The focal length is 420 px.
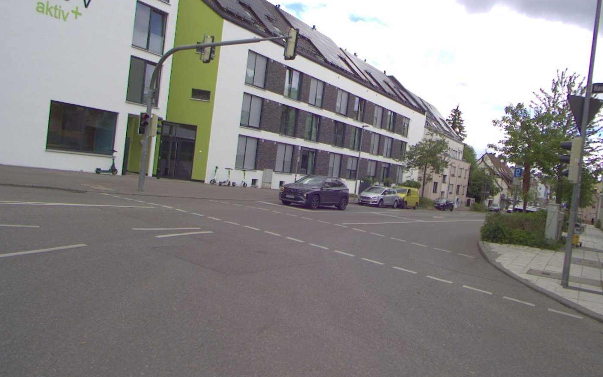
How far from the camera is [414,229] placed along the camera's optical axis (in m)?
16.3

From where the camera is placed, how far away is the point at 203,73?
1098 inches

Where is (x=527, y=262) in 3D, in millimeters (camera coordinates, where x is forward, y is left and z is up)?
(10797, -5979, -1879)

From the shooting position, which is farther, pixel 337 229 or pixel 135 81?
pixel 135 81

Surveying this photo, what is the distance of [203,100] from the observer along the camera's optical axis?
2794 centimetres

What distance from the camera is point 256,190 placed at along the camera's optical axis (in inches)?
1130

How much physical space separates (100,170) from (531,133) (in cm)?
2015

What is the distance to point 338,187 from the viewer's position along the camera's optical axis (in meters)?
21.9

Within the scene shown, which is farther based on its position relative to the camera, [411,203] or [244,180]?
[411,203]

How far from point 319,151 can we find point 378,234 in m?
25.4

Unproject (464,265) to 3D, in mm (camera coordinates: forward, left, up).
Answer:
(9707, -3854, -1738)

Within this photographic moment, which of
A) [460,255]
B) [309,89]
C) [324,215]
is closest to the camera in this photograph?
[460,255]

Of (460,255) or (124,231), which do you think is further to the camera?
(460,255)

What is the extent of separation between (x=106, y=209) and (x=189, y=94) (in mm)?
18707

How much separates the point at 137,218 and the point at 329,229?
17.1ft

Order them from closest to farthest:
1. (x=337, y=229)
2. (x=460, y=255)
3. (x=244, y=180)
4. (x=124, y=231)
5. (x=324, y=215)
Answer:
(x=124, y=231), (x=460, y=255), (x=337, y=229), (x=324, y=215), (x=244, y=180)

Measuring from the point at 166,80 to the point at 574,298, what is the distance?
23331 mm

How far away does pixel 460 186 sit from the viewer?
68536mm

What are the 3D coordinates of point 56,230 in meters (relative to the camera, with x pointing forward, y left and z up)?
(7.38, 4.06, -0.67)

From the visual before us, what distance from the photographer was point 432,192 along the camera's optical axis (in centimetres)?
5681

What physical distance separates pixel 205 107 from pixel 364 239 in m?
19.5

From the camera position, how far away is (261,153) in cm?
3206

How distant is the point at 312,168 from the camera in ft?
124
